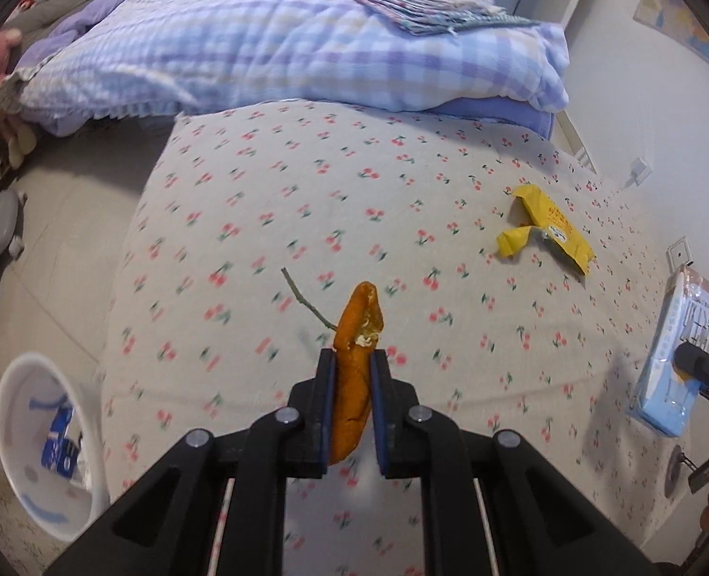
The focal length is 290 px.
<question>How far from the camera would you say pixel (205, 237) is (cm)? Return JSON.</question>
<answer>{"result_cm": 20.1}</answer>
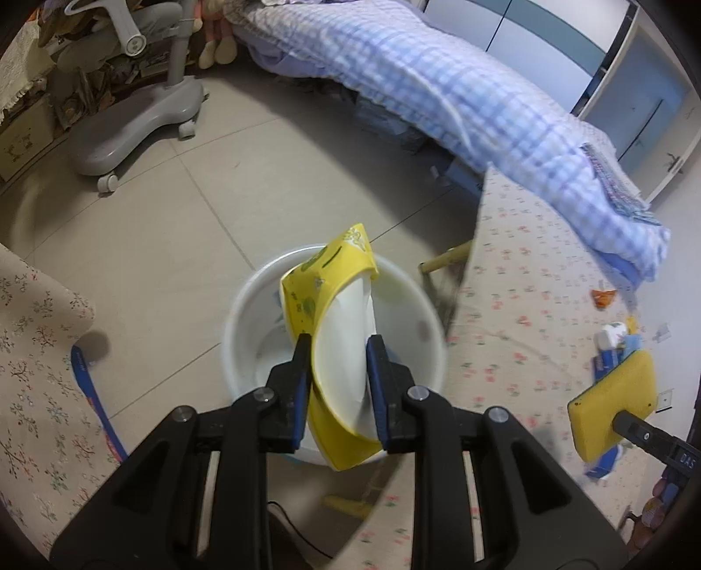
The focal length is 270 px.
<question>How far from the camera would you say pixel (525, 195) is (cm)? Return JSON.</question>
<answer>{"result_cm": 36.8}</answer>
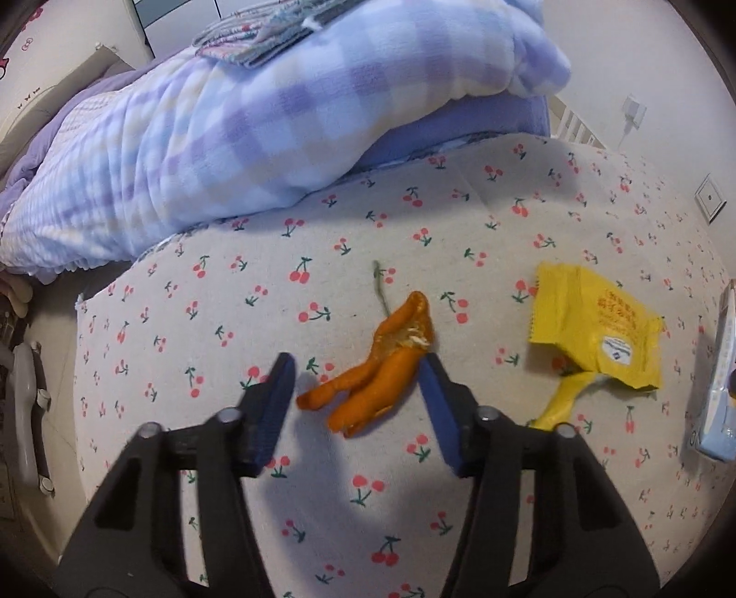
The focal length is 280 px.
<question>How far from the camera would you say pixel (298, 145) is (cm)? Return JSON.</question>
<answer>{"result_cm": 13.8}</answer>
